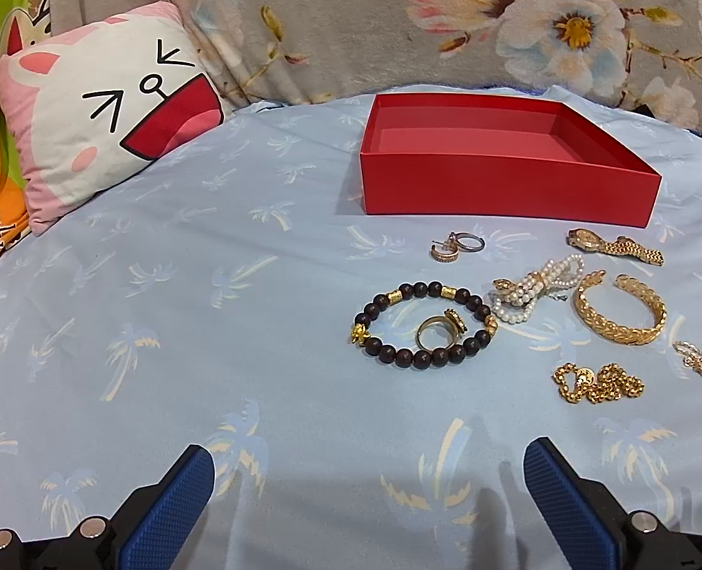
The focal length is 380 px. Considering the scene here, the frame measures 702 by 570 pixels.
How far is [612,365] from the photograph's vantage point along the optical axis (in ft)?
0.490

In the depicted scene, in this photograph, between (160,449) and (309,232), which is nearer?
(160,449)

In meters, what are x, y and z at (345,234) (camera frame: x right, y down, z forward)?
(-0.004, -0.035, 0.268)

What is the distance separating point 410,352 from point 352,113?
437 mm

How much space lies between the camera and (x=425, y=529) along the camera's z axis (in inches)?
4.34

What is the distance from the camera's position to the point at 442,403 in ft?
0.499

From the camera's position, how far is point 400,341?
18.3cm

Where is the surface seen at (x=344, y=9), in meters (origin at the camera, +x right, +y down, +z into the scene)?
(-0.016, -0.441, 0.494)

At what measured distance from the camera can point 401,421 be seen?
0.483 feet

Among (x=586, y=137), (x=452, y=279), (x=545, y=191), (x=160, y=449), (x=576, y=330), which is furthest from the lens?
(x=586, y=137)

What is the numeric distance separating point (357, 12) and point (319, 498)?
634 millimetres

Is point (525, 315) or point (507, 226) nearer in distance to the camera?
point (525, 315)

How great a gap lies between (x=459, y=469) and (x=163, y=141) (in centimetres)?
56.4

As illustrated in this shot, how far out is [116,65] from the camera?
16.63 inches

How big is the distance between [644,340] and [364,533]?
0.561ft

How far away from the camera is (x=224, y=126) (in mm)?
523

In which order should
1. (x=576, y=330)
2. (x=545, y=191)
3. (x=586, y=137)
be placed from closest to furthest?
(x=576, y=330) → (x=545, y=191) → (x=586, y=137)

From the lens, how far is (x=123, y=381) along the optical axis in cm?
17.9

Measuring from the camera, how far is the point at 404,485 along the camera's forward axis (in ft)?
0.410

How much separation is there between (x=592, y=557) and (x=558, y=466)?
1.18 inches

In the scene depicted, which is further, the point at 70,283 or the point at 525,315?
the point at 70,283

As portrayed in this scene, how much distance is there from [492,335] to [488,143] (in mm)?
313

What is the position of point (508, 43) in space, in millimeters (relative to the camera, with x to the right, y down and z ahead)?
(241, -394, 486)
